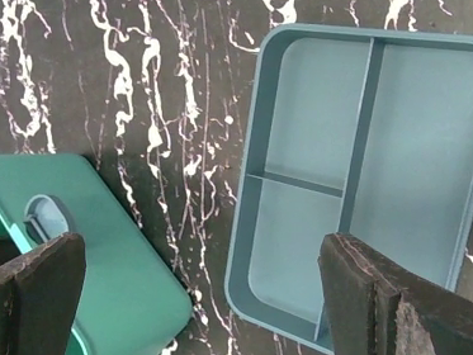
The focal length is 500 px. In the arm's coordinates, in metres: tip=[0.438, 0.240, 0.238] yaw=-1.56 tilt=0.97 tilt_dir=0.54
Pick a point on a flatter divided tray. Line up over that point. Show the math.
Flatter divided tray: at (373, 121)
Spot straight below the gripper: (405, 188)
Offset right in the picture ≈ -0.023 m
Offset up in the picture ≈ 0.044 m
Picture right, in the arm's axes = (cos(yaw), sin(yaw)) = (cos(-1.56), sin(-1.56)) = (0.011, -1.000)
Picture up, in the arm's axes = (-sin(yaw), cos(yaw)) = (1.000, 0.011)
Move = offset right × picture right + offset up × picture up = -0.023 × (0.011, -1.000) + 0.044 × (1.000, 0.011) = (0.044, 0.023) m
New position = tip + move = (0.438, 0.240) + (0.044, 0.023) = (0.482, 0.263) m
Distance to move = √(0.044² + 0.023²) = 0.050 m
Lined up before moving (within 0.02 m)? 0.050 ≥ 0.02, so no
